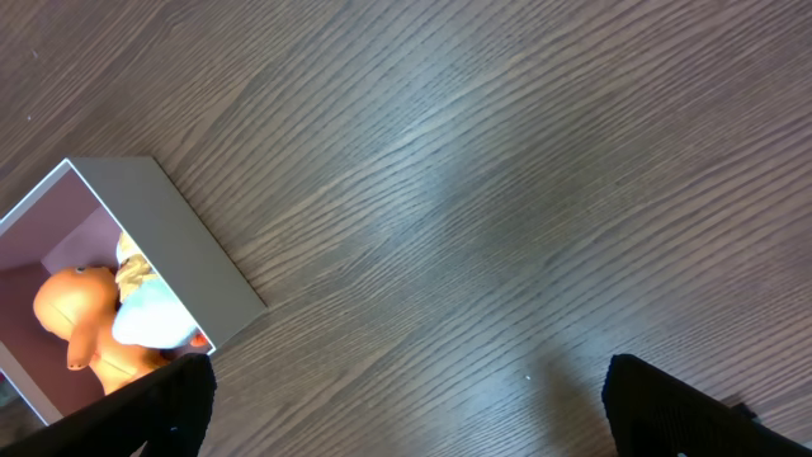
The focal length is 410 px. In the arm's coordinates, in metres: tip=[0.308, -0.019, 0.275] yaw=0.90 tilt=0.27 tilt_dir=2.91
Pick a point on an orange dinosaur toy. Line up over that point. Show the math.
Orange dinosaur toy: pixel (74, 300)
Going straight down, the gripper lands at: (441, 208)
Error right in the picture: about -0.343 m
Error up in the picture: about -0.090 m
Picture right, in the arm's axes = (cos(yaw), sin(yaw)) = (cos(0.90), sin(0.90)) = (0.622, 0.783)
Picture up, in the arm's axes = (-sin(yaw), cos(yaw)) = (-0.783, 0.622)
Move = error right * picture right + error up * picture up = -0.343 * (0.622, 0.783) + (-0.090) * (-0.783, 0.622) = (-0.143, -0.325) m
New position = tip + move = (0.308, -0.019) + (-0.143, -0.325) = (0.165, -0.344) m
Distance to move = sqrt((-0.143)^2 + (-0.325)^2) = 0.355 m
Lined up to begin with (within 0.02 m)? 0.355 >= 0.02, so no
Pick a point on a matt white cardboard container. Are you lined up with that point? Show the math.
Matt white cardboard container: pixel (99, 197)
Going straight down, the gripper lands at: (441, 208)
Error right in the picture: about -0.265 m
Error up in the picture: about 0.014 m
Picture right, in the arm's axes = (cos(yaw), sin(yaw)) = (cos(0.90), sin(0.90)) = (0.622, 0.783)
Picture up, in the arm's axes = (-sin(yaw), cos(yaw)) = (-0.783, 0.622)
Move = error right * picture right + error up * picture up = -0.265 * (0.622, 0.783) + 0.014 * (-0.783, 0.622) = (-0.176, -0.199) m
New position = tip + move = (0.308, -0.019) + (-0.176, -0.199) = (0.132, -0.218) m
Distance to move = sqrt((-0.176)^2 + (-0.199)^2) = 0.266 m
Lined up (within 0.02 m)? 0.266 >= 0.02, so no
